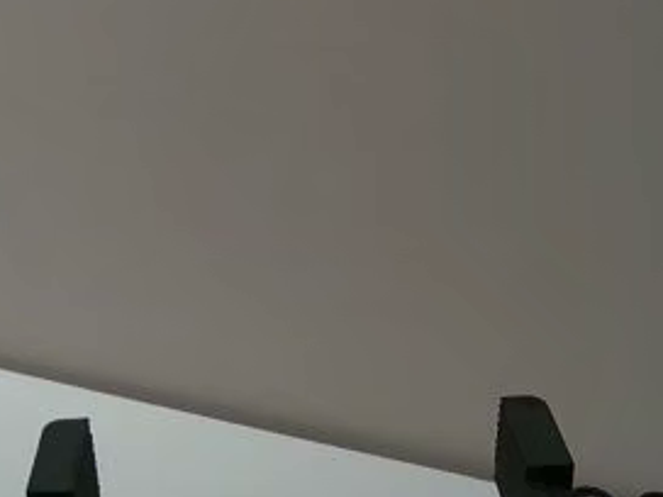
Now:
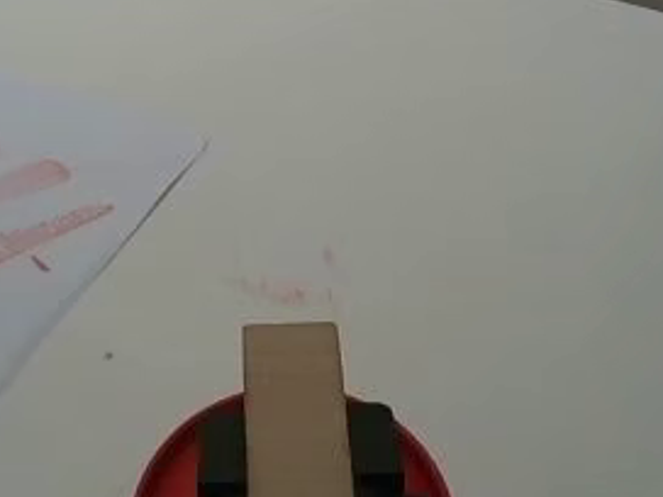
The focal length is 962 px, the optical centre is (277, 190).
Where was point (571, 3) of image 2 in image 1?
[448, 488]
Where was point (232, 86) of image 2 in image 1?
out of view
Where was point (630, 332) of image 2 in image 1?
out of view
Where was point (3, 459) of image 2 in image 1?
out of view
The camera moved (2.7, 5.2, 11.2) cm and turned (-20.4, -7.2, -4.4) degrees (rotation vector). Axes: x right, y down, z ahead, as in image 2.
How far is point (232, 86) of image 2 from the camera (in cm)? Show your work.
Same point in image 1: out of view, so can't triangulate
Depth by eye ≈ 30.3 cm
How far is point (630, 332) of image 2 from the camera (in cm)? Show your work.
Same point in image 1: out of view, so can't triangulate
Depth by eye ≈ 23.8 cm
